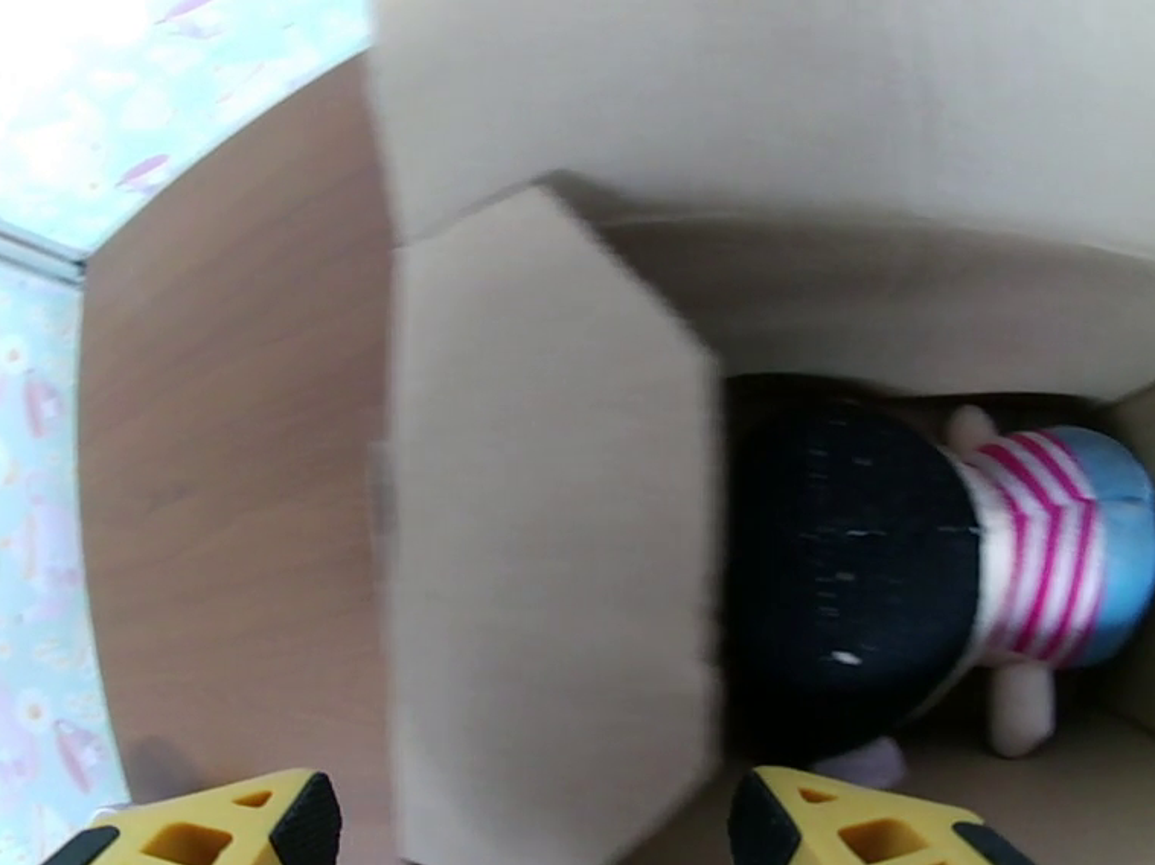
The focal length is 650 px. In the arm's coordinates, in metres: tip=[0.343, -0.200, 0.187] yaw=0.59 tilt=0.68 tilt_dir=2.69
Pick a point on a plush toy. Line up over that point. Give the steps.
Plush toy: pixel (895, 561)
Where the gripper would land: (703, 634)
Offset right in the image ≈ 0.064 m
Offset up in the image ≈ 0.033 m
Image right, in the arm's axes = (cos(yaw), sin(yaw)) = (cos(0.59), sin(0.59)) = (0.831, 0.556)
Image up, in the arm's axes = (-sin(yaw), cos(yaw)) = (-0.556, 0.831)
Move = offset right × image right + offset up × image up = 0.064 × (0.831, 0.556) + 0.033 × (-0.556, 0.831) = (0.035, 0.063) m
Goal = tip + move = (0.343, -0.200) + (0.035, 0.063) = (0.378, -0.137) m
Distance to move = √(0.035² + 0.063²) = 0.072 m
Lined up before moving (within 0.02 m)? 0.072 ≥ 0.02, so no
